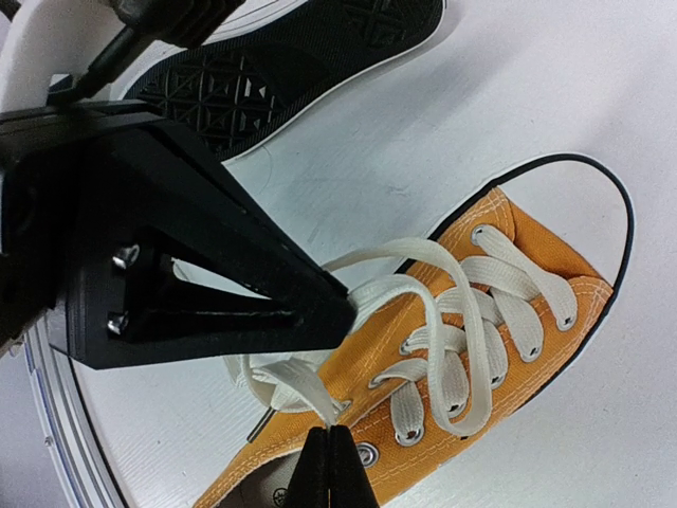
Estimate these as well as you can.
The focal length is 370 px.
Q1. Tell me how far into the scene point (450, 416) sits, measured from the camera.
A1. Approximately 106 millimeters

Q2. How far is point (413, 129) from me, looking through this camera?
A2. Approximately 201 millimeters

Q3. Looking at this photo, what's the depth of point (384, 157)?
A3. Approximately 204 millimeters

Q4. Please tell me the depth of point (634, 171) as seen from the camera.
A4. Approximately 142 millimeters

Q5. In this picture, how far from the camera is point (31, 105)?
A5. Approximately 65 millimeters

